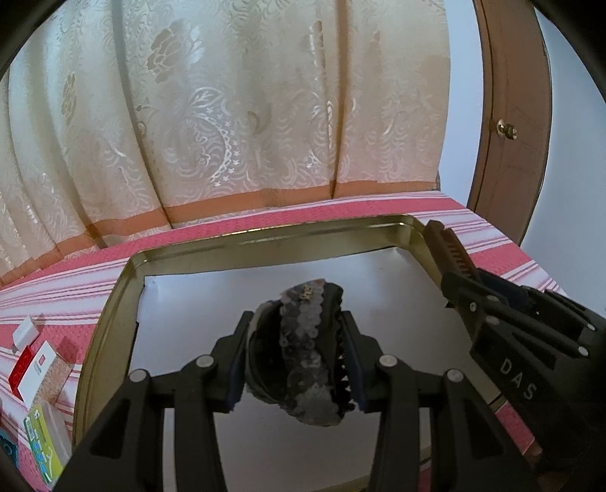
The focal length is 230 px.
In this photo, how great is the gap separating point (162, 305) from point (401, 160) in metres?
0.421

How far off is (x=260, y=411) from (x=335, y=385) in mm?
68

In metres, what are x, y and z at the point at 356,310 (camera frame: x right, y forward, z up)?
(0.050, 0.183, -0.043)

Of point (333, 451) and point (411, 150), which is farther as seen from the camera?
point (411, 150)

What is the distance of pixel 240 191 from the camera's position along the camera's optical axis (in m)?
0.324

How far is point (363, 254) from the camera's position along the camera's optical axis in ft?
0.786

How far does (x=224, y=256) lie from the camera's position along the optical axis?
21.2 centimetres

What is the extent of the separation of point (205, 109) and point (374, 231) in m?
0.252

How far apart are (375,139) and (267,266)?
265 millimetres

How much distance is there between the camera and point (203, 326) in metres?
0.173

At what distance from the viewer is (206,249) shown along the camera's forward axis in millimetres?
203

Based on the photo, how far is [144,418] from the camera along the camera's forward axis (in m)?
0.046

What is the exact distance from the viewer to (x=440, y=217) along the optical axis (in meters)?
0.329

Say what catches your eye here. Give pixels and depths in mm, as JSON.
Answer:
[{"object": "gold tray", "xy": [114, 303], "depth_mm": 138}]

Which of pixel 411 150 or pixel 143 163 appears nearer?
pixel 143 163

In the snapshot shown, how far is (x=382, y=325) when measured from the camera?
0.169m

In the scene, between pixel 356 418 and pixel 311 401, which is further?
pixel 356 418

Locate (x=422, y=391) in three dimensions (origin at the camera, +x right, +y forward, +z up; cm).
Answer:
(4.4, 6.2, -4.6)
